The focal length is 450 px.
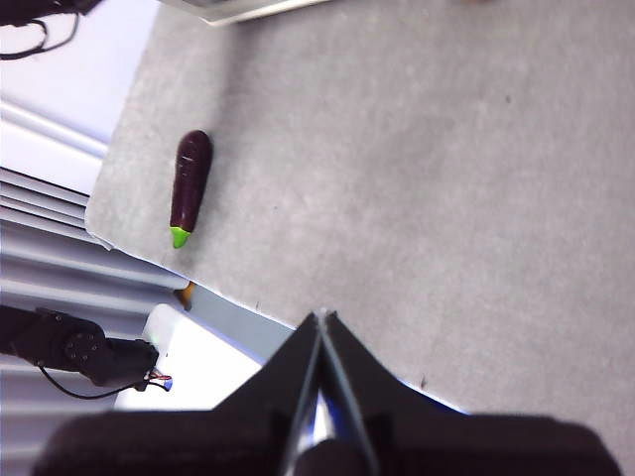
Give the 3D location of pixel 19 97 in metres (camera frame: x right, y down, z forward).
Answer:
(-0.887, -0.403, 1.298)

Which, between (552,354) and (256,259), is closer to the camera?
(552,354)

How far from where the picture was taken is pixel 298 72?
579 millimetres

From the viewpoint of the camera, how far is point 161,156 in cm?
75.0

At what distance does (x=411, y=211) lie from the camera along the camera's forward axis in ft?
1.38

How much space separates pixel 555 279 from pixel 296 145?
332 millimetres

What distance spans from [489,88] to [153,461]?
419mm

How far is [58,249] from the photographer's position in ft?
4.85

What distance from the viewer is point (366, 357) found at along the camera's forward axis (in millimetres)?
101

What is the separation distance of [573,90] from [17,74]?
4.812ft

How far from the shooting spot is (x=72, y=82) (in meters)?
1.40

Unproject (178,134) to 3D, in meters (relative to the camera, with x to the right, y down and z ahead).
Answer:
(-0.241, -0.167, 0.733)

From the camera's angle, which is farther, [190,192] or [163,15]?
[163,15]

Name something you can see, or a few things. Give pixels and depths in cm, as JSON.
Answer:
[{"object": "purple eggplant", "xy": [189, 186], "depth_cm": 62.4}]

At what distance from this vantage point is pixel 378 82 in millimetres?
488

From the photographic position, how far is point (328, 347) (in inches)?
4.20

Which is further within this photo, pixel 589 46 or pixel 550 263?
pixel 589 46

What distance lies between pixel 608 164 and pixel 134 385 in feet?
1.90
